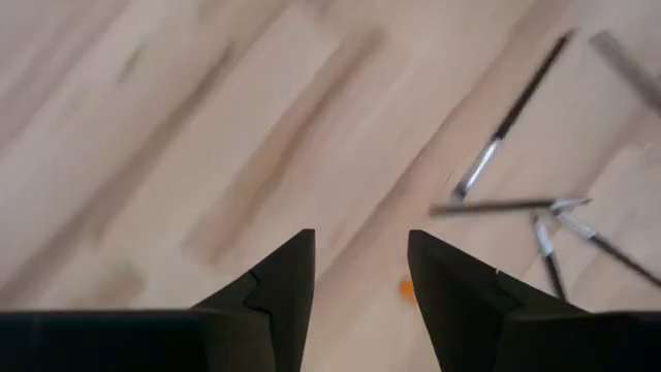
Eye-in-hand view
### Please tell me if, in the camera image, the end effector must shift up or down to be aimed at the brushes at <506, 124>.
up

